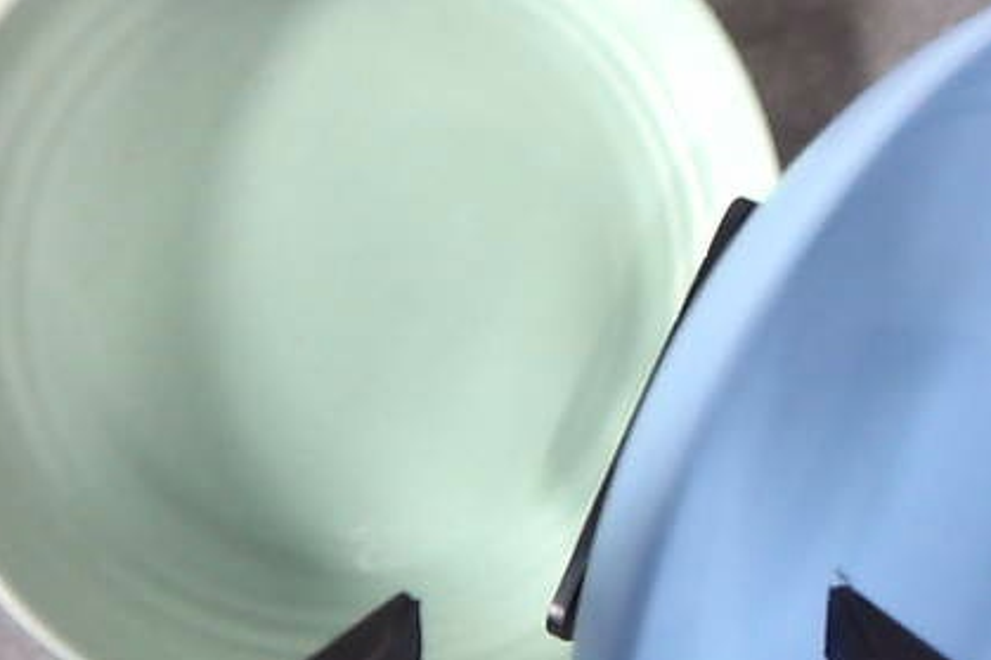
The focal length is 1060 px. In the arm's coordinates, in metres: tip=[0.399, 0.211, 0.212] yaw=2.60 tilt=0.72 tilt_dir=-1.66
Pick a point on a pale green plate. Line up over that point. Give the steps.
Pale green plate: at (327, 171)
Spot straight below the gripper: (625, 626)
Gap right in the picture ≈ -0.097 m
Gap up in the picture ≈ 0.104 m
Picture right, in the arm's axes = (cos(yaw), sin(yaw)) = (cos(2.60), sin(2.60)) = (-0.857, 0.516)
Picture up, in the arm's axes = (-sin(yaw), cos(yaw)) = (-0.516, -0.857)
Move = gap right × picture right + gap up × picture up = -0.097 × (-0.857, 0.516) + 0.104 × (-0.516, -0.857) = (0.029, -0.139) m
New position = tip + move = (0.399, 0.211) + (0.029, -0.139) = (0.428, 0.072) m
Length of the move = √(0.029² + (-0.139)²) = 0.142 m
Already lined up (within 0.02 m)? 0.142 ≥ 0.02, so no
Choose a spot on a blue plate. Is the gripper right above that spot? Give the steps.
Blue plate: at (985, 379)
Spot straight below the gripper: (625, 626)
Gap right in the picture ≈ 0.040 m
Gap up in the picture ≈ 0.046 m
Picture right, in the arm's axes = (cos(yaw), sin(yaw)) = (cos(2.60), sin(2.60)) = (-0.857, 0.516)
Picture up, in the arm's axes = (-sin(yaw), cos(yaw)) = (-0.516, -0.857)
Move = gap right × picture right + gap up × picture up = 0.040 × (-0.857, 0.516) + 0.046 × (-0.516, -0.857) = (-0.058, -0.019) m
New position = tip + move = (0.399, 0.211) + (-0.058, -0.019) = (0.341, 0.192) m
Length of the move = √((-0.058)² + (-0.019)²) = 0.061 m
Lined up (within 0.02 m)? 0.061 ≥ 0.02, so no
